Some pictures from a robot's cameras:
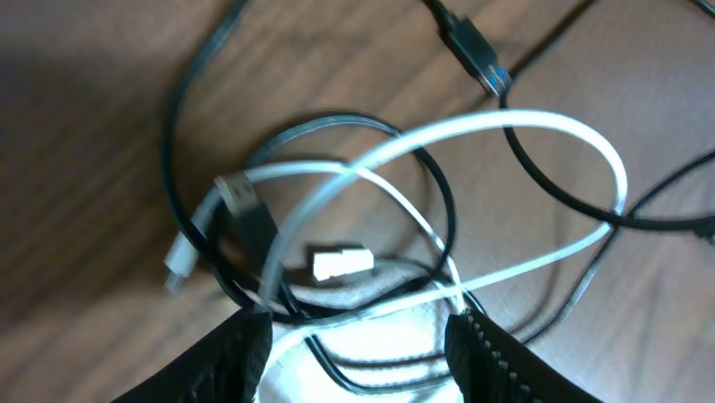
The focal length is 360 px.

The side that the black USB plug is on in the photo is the right.
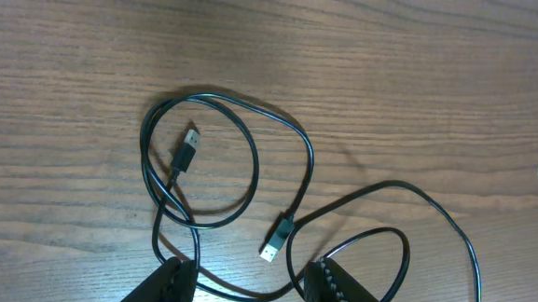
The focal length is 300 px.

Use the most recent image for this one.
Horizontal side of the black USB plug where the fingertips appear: right
